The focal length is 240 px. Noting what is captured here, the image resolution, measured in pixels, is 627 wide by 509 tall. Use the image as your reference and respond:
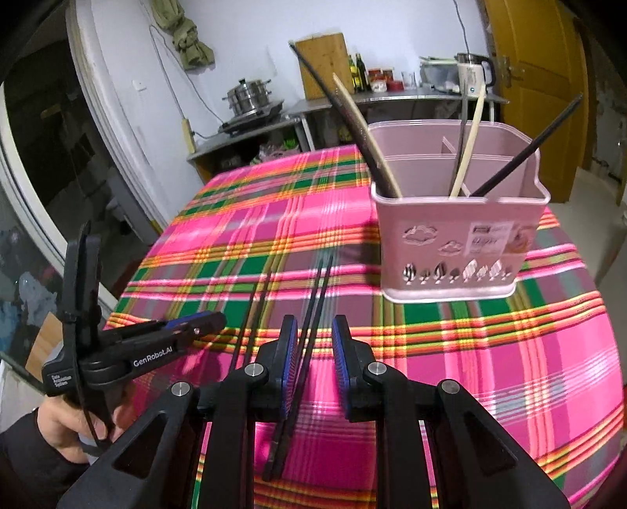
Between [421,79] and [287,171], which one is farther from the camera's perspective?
[421,79]

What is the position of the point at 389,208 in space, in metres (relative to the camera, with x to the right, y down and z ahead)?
(0.052, -0.037, 0.155)

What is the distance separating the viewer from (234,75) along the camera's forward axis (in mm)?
1237

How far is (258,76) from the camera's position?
124.5 cm

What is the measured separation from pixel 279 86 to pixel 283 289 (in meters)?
1.609

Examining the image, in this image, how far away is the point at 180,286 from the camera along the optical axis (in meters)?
0.329

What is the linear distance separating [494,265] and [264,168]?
558 mm

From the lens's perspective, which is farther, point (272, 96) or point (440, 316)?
point (272, 96)

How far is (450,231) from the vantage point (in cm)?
15.4

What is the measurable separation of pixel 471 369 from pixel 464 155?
17.0 centimetres

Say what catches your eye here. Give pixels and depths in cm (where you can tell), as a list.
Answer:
- plaid tablecloth (510, 352): 14.6 cm
- wooden door (541, 78)
- pink divided utensil holder (457, 239): 15.8 cm
- metal counter (398, 96): 92.1 cm

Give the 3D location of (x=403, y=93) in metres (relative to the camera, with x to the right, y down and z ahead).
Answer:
(0.475, -0.882, 0.959)

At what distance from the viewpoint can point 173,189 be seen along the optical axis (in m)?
1.196

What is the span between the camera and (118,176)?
1.317 m

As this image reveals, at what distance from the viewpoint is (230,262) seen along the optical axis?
1.104 ft

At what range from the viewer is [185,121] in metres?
1.122

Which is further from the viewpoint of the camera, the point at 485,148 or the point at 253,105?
the point at 253,105

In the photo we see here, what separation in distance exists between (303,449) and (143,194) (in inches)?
57.15
